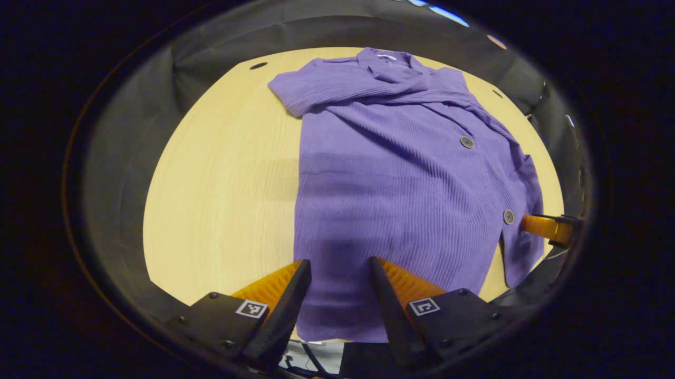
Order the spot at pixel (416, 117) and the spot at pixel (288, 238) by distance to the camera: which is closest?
spot at pixel (288, 238)

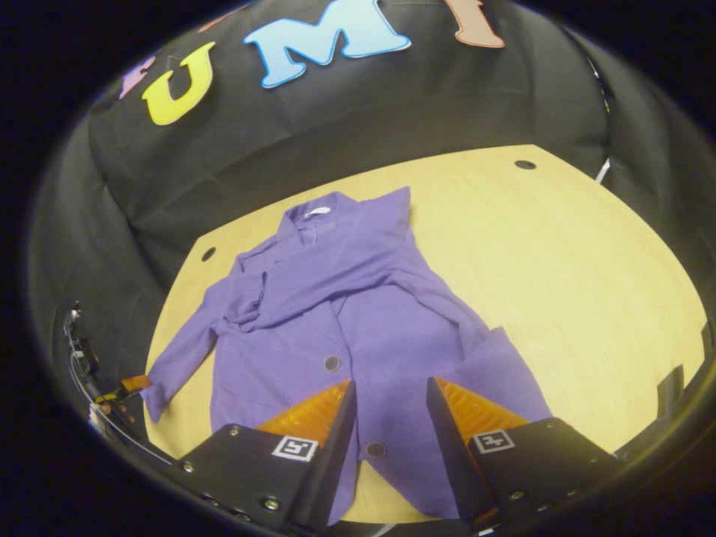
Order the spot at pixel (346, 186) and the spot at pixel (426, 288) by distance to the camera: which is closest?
spot at pixel (426, 288)

